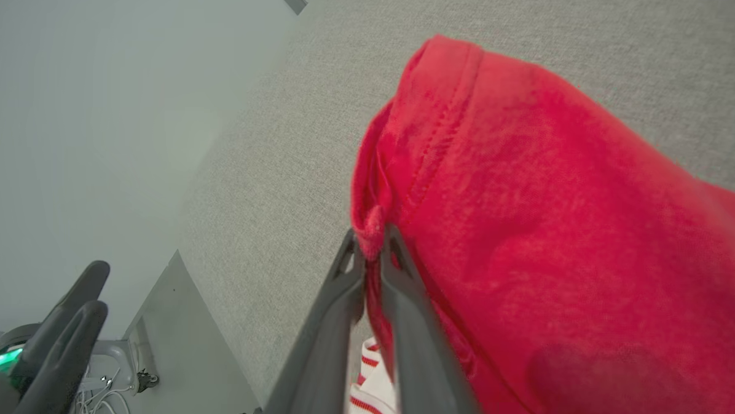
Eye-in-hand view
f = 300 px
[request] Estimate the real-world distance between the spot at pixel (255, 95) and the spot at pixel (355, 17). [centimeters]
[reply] 16.9 centimeters
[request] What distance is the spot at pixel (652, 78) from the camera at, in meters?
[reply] 0.174 meters
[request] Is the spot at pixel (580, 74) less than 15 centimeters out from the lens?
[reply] Nope
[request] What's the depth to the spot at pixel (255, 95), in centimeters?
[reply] 42.1 centimeters
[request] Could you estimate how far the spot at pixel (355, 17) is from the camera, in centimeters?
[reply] 37.6 centimeters
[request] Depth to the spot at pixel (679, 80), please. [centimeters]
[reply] 16.7 centimeters
